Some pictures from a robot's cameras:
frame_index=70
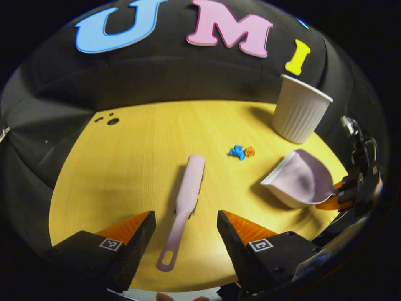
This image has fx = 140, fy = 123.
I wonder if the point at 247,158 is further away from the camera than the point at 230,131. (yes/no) No.
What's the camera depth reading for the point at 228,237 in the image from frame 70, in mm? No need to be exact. Roughly 94 mm.
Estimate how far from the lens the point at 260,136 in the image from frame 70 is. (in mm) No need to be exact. Roughly 463 mm.
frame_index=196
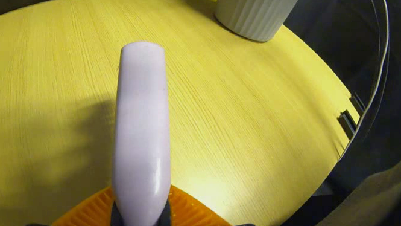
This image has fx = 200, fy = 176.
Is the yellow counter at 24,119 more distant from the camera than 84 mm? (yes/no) Yes.
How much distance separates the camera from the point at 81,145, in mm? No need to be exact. Roughly 190 mm.
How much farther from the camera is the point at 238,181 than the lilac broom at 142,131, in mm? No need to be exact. Roughly 127 mm.
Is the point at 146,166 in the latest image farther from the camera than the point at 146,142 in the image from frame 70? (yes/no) No.
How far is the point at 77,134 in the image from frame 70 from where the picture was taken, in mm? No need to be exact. Roughly 389 mm.
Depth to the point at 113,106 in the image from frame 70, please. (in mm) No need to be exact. Roughly 431 mm.
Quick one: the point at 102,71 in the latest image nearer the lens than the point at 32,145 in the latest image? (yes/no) No.
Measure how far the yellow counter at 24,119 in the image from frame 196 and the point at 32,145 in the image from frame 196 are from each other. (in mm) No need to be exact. Roughly 47 mm.
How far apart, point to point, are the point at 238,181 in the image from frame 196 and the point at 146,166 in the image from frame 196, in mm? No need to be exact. Roughly 171 mm.
